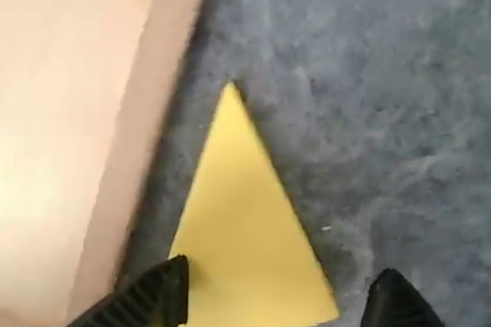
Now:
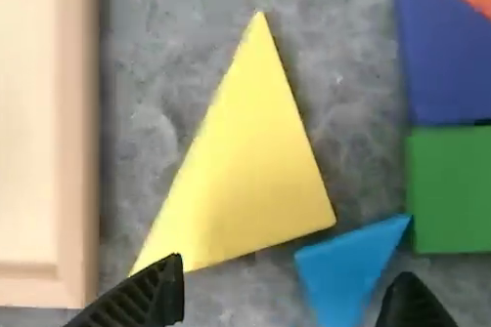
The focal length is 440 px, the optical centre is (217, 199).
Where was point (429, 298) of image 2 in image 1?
on the gripper
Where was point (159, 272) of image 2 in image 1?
on the gripper
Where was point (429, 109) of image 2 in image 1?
out of view
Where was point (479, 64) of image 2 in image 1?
out of view
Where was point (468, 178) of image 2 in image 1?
out of view
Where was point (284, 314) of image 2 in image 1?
out of view
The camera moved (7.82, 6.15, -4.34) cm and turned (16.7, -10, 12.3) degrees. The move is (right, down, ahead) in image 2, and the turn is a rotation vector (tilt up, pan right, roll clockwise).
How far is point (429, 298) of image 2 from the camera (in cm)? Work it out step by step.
In image 1: it moves with the camera, so can't triangulate
Depth ≈ 10.6 cm
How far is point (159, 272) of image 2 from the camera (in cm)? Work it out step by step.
In image 1: it moves with the camera, so can't triangulate
Depth ≈ 11.7 cm
